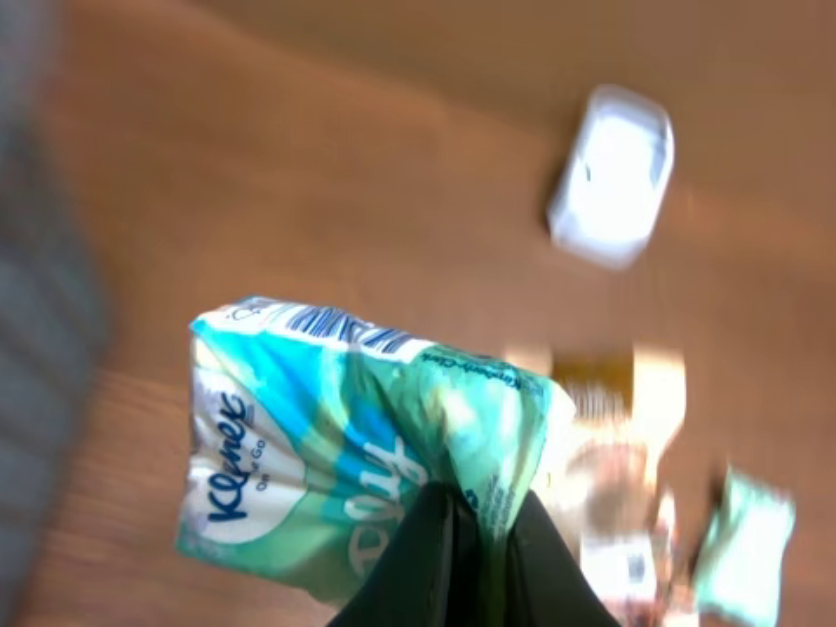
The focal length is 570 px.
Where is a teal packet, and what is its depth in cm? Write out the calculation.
Location: (737, 577)
Edges: (706, 536), (781, 559)
Size in the image = sqrt((781 - 706)**2 + (559 - 536)**2) = 78 px
Real size ~ 6.6 cm
Depth = focal length * real size / size in the image = 570 * 6.6 / 78 = 48.2 cm
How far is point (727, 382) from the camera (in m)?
0.563
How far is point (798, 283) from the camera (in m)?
0.644
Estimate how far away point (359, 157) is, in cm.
56.1
